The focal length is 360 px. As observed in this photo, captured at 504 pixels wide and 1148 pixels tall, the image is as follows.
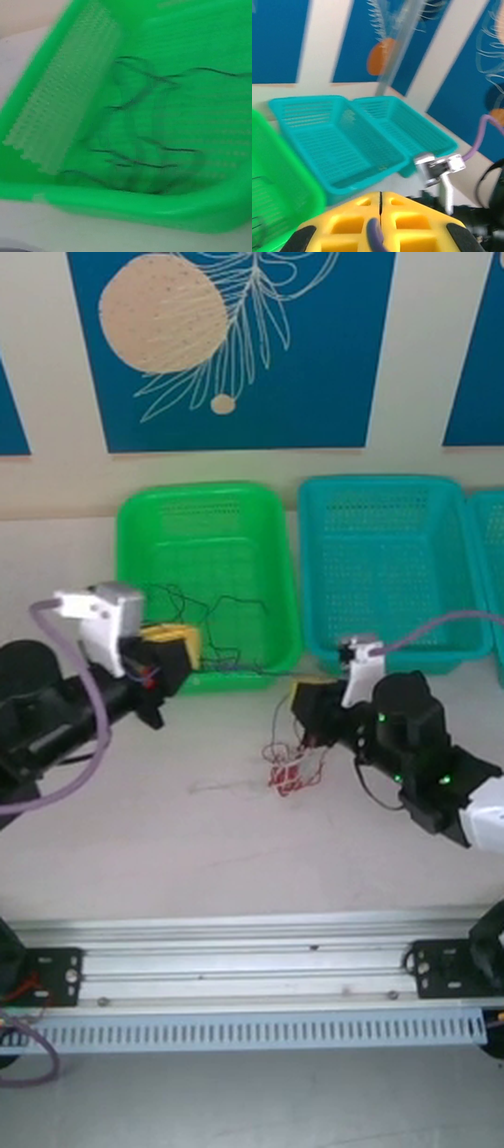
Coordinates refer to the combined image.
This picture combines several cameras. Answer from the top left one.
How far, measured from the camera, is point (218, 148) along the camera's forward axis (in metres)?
0.325

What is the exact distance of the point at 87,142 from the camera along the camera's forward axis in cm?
40.7

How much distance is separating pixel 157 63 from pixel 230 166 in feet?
0.607

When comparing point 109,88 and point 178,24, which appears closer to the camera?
point 109,88

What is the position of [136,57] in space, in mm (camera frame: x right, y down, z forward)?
(12, -87, 479)

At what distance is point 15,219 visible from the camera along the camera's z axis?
1.258 feet

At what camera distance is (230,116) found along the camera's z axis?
344mm

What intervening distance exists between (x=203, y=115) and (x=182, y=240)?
12.8 cm

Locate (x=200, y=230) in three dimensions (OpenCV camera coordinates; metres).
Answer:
(0.055, 0.077, 0.268)

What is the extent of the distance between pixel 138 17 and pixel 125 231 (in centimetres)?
31.1

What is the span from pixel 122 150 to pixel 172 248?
0.123 metres

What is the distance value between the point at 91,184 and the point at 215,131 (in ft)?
0.420

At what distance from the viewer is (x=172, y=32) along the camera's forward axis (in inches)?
18.90

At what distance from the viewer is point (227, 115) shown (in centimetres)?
34.6

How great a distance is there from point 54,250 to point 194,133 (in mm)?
174

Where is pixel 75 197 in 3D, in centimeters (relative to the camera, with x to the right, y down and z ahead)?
(-3.3, 4.7, 22.9)

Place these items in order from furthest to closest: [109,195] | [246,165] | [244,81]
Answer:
1. [244,81]
2. [109,195]
3. [246,165]

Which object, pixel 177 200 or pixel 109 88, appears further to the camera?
pixel 109 88

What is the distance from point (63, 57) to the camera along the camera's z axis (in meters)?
0.413

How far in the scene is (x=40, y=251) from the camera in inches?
13.29

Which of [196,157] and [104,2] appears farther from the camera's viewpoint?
[104,2]

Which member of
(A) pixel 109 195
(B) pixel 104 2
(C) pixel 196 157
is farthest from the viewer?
(B) pixel 104 2

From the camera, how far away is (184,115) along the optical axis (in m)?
0.371
